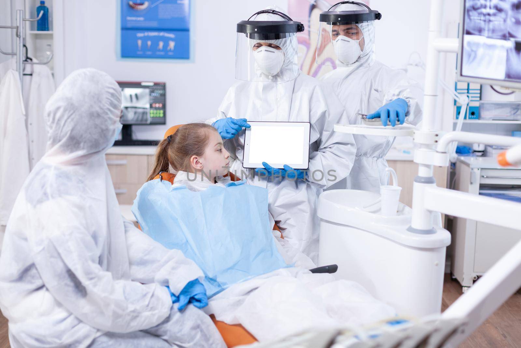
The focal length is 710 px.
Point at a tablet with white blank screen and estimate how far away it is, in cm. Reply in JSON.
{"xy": [277, 144], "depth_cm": 272.0}
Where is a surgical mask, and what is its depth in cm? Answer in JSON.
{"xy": [269, 60], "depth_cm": 272.4}
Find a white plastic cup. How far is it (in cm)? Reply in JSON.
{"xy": [389, 199], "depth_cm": 230.3}
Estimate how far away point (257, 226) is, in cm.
258.3
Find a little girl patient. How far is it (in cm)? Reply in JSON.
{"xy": [241, 244], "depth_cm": 248.3}
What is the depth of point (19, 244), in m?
2.017
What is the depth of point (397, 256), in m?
2.228
